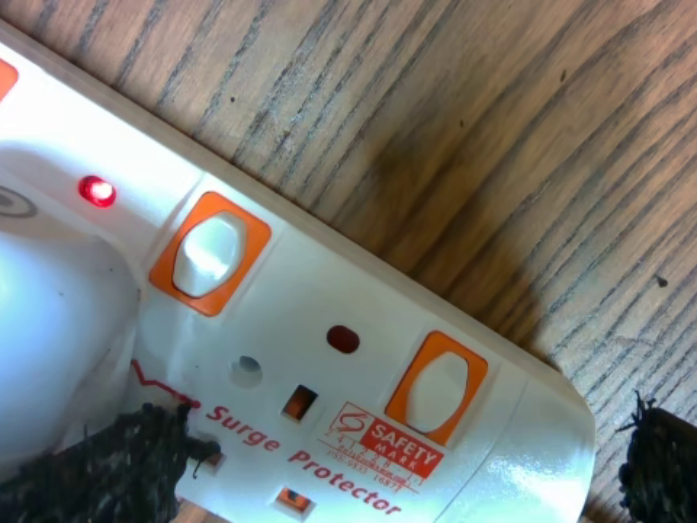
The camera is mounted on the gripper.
(1) With a tolerance of 3.6 cm, is the gripper pointed at the small red light? (yes/no)
Solution: no
(2) Looking through the gripper camera, what's the vertical distance between the gripper's aim line and the orange-framed switch at [446, 372]?
Solution: I'd say 0.6 cm up.
(3) How far across, left or right, is the orange-framed switch at [446, 372] from the jaws?
Solution: For the orange-framed switch at [446, 372]: 0.8 cm to the right.
(4) what's the forward distance to the small red light from the fingertips along the tool axis
Solution: Approx. 1.5 cm.
